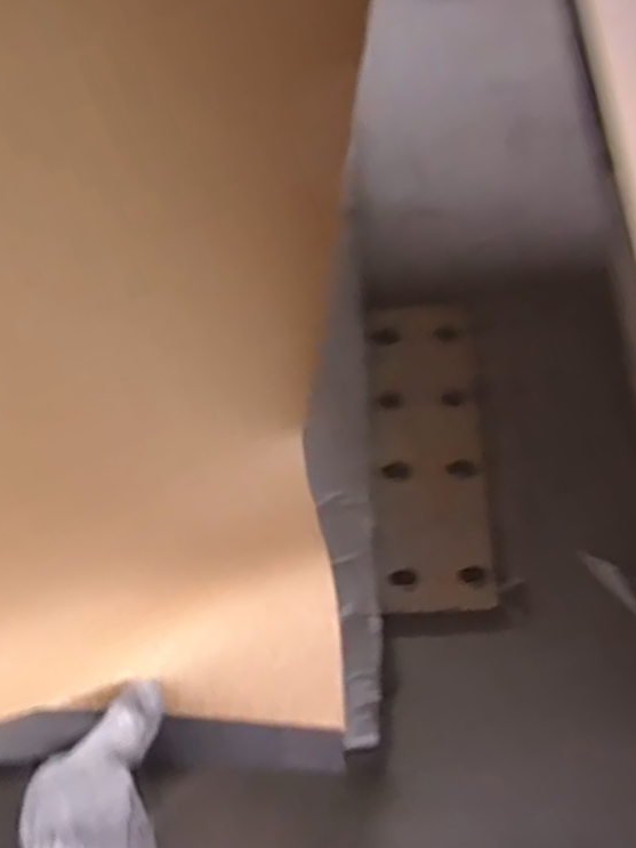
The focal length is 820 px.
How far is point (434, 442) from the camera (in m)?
0.921
